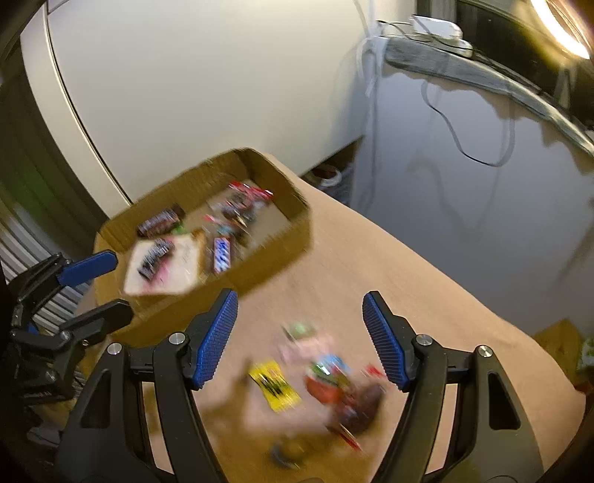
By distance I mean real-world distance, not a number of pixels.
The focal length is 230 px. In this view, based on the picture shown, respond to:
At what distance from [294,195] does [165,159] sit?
21.1cm

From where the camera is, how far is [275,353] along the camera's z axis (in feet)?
0.661

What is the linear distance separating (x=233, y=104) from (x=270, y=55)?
10.9 cm

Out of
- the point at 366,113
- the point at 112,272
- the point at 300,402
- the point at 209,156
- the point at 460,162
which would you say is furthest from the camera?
the point at 366,113

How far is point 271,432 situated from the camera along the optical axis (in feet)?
0.504

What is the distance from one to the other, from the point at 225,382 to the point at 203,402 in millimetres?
36

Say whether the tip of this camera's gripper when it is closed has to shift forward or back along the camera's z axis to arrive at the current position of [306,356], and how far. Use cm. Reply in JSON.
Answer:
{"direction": "forward", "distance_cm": 6.6}

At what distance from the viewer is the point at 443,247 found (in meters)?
0.660

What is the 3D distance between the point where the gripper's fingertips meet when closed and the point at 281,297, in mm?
112

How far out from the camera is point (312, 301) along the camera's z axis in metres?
0.230

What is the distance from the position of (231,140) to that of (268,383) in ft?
1.172

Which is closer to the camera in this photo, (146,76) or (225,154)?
(146,76)

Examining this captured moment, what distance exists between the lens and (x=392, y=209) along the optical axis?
0.753m

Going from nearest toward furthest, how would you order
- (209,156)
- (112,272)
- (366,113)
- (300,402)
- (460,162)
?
(300,402), (112,272), (209,156), (460,162), (366,113)

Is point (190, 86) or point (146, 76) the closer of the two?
point (146, 76)

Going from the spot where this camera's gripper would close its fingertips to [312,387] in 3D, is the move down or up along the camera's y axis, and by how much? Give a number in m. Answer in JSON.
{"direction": "down", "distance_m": 0.097}

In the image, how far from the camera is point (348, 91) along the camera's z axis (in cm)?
47.7

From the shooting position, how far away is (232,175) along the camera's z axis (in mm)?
325

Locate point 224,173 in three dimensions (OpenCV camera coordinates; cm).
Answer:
(-10.9, -9.3, 31.7)

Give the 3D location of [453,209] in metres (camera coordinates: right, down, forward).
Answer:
(0.454, -0.079, 0.556)

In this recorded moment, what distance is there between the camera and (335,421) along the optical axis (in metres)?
0.157

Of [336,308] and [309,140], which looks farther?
[309,140]

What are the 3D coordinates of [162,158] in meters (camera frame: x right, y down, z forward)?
(-0.199, -0.115, 0.279)

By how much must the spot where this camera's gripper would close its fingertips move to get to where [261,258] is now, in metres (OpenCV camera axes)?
(-0.036, -0.016, 0.086)

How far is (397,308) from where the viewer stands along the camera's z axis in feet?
0.703

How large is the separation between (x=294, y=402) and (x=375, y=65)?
68.1 centimetres

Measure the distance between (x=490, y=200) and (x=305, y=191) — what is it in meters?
0.506
